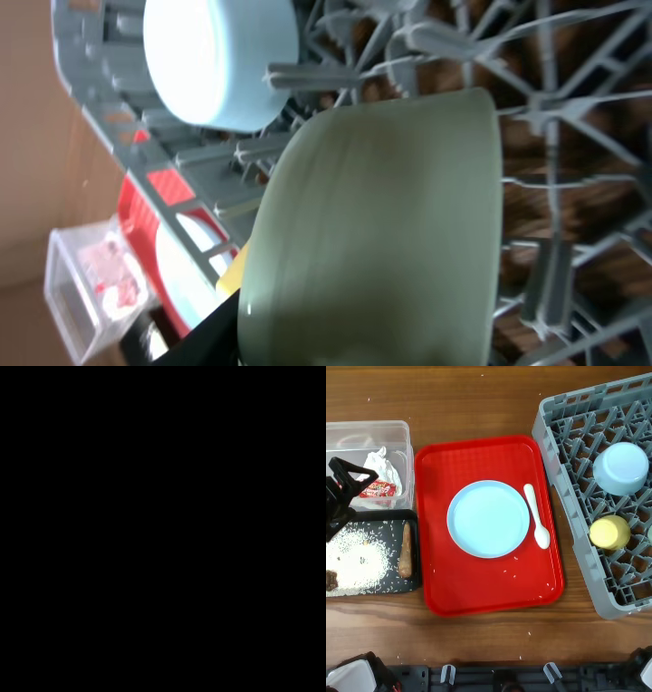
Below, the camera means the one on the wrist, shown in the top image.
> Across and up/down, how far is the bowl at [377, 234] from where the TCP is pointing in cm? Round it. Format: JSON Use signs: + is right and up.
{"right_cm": 1, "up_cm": 3}
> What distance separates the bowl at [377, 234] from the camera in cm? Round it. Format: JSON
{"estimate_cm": 7}
